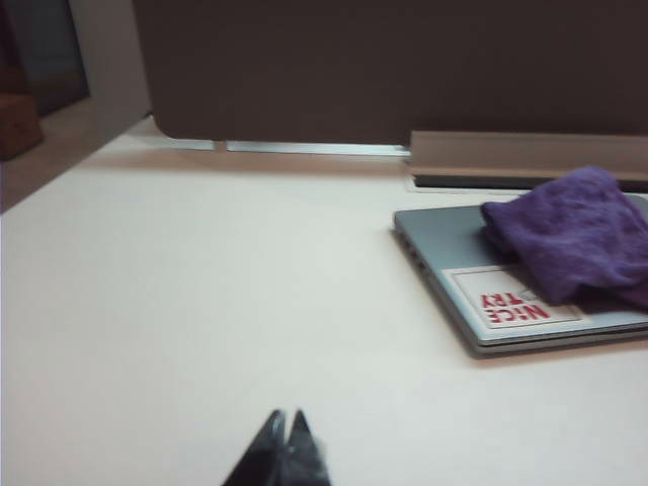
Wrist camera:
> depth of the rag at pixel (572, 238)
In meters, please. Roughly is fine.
around 0.39 m
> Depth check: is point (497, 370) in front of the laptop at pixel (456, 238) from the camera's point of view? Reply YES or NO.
YES
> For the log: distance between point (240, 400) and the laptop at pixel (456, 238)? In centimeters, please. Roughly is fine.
around 28 cm
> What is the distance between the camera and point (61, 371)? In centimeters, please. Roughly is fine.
around 34 cm
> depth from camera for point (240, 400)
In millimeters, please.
around 318 mm
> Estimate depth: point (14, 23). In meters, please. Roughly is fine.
around 3.11 m
